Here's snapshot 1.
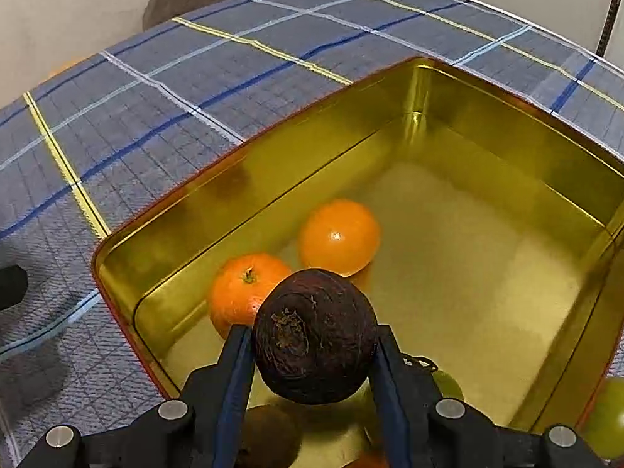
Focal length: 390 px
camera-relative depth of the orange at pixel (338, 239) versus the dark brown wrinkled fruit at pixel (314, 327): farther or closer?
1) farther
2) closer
1
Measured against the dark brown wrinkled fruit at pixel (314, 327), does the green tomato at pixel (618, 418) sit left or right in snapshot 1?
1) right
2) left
1
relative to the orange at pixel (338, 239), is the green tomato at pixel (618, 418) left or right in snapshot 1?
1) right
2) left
1
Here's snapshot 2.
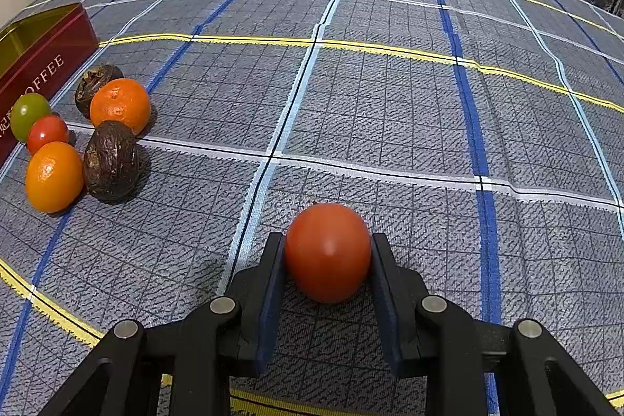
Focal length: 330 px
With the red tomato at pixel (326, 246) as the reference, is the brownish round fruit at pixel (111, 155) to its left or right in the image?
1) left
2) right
1
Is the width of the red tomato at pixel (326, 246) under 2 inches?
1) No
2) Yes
2
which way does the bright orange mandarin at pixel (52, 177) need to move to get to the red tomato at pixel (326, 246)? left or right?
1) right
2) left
1
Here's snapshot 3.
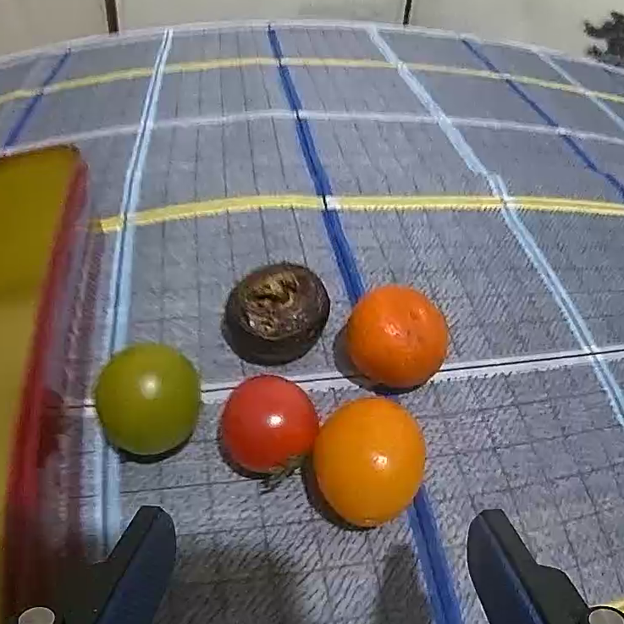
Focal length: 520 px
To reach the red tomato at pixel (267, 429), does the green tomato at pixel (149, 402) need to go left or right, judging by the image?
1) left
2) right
2
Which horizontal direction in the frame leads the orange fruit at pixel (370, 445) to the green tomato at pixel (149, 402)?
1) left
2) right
1
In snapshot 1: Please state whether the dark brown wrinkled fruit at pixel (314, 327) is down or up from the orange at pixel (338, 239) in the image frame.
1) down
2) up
1
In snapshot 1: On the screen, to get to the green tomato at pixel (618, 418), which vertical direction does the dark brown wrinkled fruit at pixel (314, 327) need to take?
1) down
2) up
1
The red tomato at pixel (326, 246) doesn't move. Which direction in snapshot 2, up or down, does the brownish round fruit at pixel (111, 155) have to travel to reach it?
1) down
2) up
1
